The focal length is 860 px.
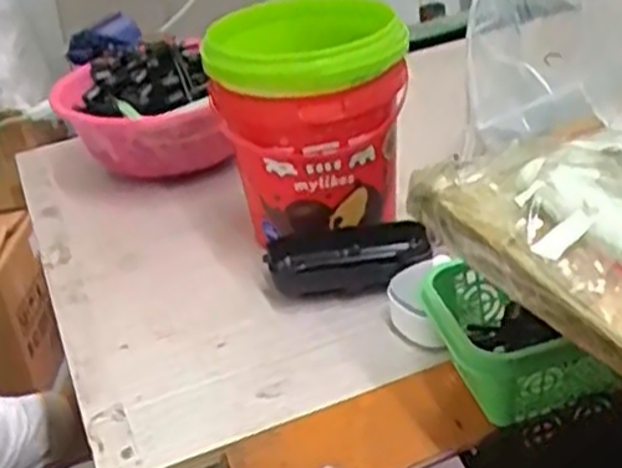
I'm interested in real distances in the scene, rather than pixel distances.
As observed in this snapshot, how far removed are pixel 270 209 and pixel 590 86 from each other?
0.844 ft

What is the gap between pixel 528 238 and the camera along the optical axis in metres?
0.334

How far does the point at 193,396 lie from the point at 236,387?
26 mm

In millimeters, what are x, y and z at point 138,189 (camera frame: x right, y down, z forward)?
(-145, -37, 729)

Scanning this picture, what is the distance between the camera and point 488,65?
0.540 metres

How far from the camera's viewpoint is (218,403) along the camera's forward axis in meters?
0.483

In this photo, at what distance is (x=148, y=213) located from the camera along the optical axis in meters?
0.699

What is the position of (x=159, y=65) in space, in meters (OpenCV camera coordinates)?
(-0.120, -0.135, 0.688)

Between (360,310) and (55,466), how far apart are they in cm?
43.0

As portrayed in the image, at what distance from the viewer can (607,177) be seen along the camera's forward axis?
342 mm

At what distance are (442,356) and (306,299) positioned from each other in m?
0.108

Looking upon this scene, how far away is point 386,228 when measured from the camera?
592 mm

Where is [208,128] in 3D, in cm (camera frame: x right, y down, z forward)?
(-8.1, -8.3, 68.3)

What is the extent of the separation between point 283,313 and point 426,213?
0.186 meters

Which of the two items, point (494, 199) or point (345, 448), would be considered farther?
point (345, 448)

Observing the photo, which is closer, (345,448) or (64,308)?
(345,448)

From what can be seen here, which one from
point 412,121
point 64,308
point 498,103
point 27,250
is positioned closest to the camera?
point 498,103

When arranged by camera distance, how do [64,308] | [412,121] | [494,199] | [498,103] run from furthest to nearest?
1. [412,121]
2. [64,308]
3. [498,103]
4. [494,199]

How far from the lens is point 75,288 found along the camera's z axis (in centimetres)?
61.3

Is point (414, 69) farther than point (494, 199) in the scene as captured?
Yes

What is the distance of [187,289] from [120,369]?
0.287ft

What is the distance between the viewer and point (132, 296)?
1.965 feet

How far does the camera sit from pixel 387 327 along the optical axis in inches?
20.65
